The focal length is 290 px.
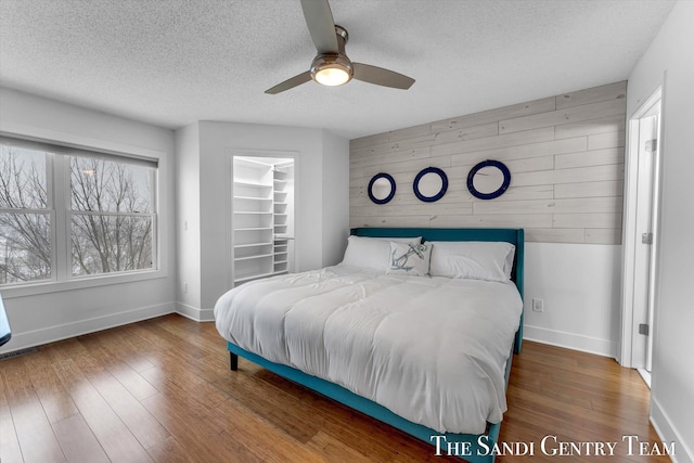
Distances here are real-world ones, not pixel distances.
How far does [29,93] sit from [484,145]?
453 cm

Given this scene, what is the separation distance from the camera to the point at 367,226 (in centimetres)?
408

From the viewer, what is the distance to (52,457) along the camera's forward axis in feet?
4.86

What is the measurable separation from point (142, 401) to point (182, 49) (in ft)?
8.00

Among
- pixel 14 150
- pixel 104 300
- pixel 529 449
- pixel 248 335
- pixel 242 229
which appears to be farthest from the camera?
pixel 242 229

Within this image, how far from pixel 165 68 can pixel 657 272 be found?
12.1 ft

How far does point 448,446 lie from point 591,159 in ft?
8.86

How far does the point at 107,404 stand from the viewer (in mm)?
1898

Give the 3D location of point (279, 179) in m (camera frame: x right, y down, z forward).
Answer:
(-1.14, -0.88, 4.84)

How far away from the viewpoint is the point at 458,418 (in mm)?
1207

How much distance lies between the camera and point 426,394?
1.27 m

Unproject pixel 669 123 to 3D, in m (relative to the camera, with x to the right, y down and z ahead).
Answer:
(1.85, -0.62, 1.64)

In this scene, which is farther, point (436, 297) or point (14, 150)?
point (14, 150)

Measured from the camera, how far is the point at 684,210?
4.77 ft

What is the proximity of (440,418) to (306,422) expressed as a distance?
0.88 m

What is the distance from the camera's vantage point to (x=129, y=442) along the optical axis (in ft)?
5.15

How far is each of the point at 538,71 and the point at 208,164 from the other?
11.5 feet

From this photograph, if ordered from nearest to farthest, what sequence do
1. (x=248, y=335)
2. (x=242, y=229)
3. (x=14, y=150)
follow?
1. (x=248, y=335)
2. (x=14, y=150)
3. (x=242, y=229)

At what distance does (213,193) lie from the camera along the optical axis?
11.6 ft

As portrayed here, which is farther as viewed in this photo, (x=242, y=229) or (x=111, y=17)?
(x=242, y=229)

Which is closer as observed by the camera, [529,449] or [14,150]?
[529,449]

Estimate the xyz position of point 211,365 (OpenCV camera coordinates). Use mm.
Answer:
(-1136, 1132, 2412)

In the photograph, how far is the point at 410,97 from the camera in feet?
9.23
